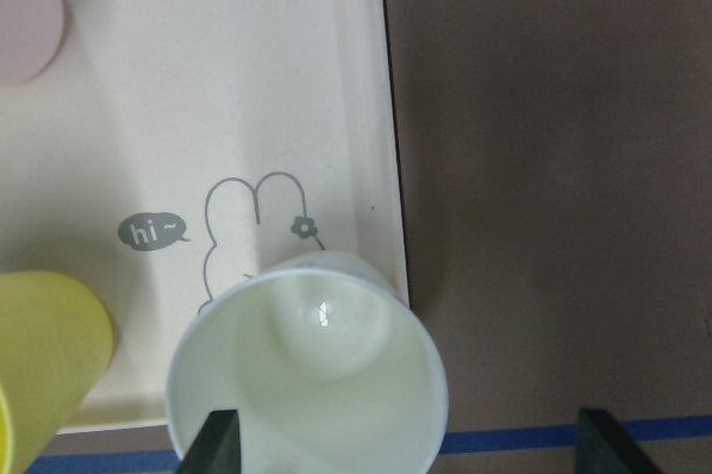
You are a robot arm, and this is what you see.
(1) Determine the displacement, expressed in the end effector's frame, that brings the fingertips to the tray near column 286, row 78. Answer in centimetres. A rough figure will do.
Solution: Left by 5 cm, up by 11 cm, forward by 7 cm.
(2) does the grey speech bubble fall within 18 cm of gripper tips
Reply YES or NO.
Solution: YES.
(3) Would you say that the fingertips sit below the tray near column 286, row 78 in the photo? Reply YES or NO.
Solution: YES.
